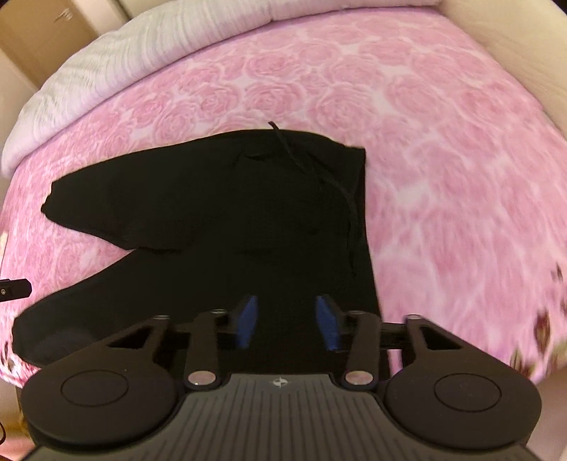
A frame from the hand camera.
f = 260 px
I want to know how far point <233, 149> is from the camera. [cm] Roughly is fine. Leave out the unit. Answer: 44
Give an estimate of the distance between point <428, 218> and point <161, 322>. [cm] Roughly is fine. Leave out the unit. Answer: 35
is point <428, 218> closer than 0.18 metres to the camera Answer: No.
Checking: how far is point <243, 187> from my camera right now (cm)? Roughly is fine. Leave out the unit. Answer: 40
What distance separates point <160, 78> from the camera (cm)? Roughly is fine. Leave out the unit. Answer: 63
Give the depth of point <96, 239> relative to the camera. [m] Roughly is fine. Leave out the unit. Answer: 0.46
